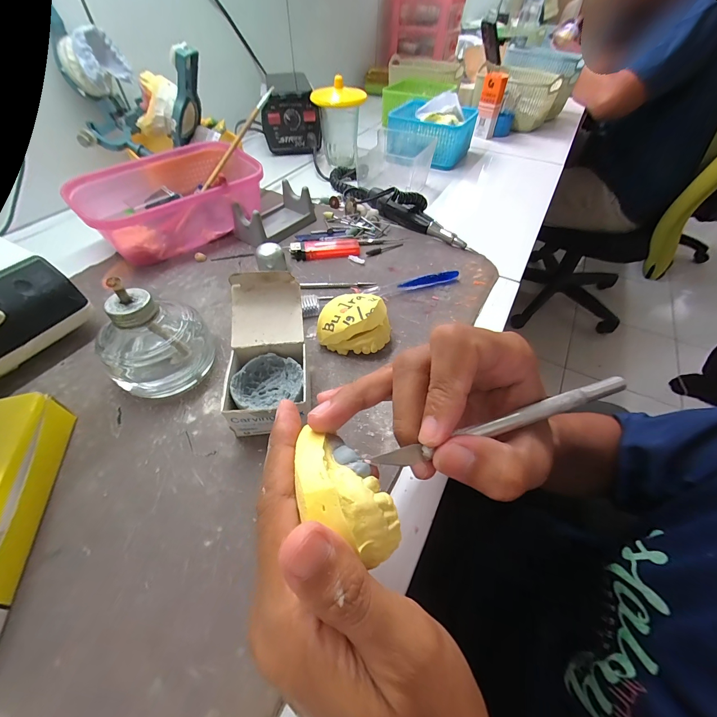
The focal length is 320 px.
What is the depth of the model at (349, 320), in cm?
27.7
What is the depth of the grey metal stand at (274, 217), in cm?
39.5
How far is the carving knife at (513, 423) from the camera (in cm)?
14.2
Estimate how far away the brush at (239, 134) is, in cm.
40.5
